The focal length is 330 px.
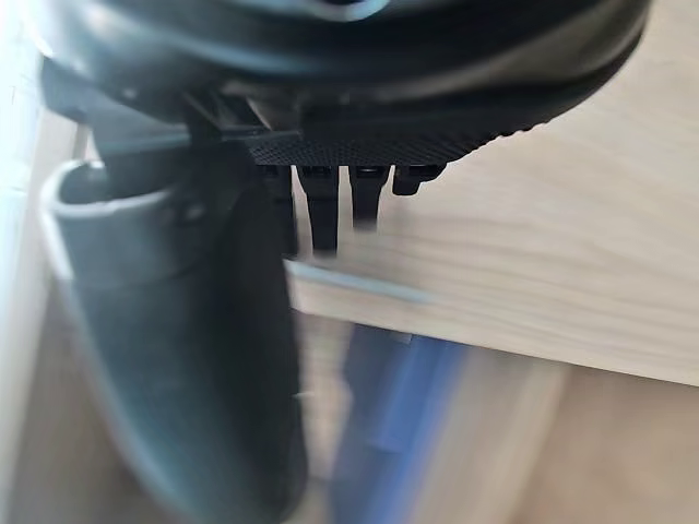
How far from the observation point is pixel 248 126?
6.0cm

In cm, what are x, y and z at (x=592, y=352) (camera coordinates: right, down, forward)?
(19.2, 7.1, 26.8)

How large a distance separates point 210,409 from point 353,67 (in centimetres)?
6.0

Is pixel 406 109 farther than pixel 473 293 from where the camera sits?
No

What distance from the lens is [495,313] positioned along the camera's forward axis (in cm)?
24.0

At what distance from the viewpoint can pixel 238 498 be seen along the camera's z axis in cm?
6.5

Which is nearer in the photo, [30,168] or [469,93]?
[469,93]

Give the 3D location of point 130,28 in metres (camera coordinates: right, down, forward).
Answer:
(-0.031, -0.032, 0.045)

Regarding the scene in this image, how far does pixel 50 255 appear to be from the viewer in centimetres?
19.8

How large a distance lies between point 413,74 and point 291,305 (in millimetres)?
50

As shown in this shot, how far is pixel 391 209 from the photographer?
0.21 m

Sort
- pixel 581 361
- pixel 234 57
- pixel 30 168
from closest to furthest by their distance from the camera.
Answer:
pixel 234 57, pixel 30 168, pixel 581 361

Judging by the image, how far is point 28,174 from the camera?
0.649 ft

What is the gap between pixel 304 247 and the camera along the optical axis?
18.4 centimetres

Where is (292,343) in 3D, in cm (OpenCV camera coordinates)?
(-1.4, 1.7, 7.3)

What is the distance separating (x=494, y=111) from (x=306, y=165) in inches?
1.69

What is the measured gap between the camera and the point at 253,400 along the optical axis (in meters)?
0.06

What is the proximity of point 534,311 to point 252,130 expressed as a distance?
0.25 metres

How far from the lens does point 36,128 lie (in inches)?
7.63

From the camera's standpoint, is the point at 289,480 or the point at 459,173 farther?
the point at 459,173

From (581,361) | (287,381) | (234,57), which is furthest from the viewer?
(581,361)

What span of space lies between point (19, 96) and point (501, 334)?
1.120ft

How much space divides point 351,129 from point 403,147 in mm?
15
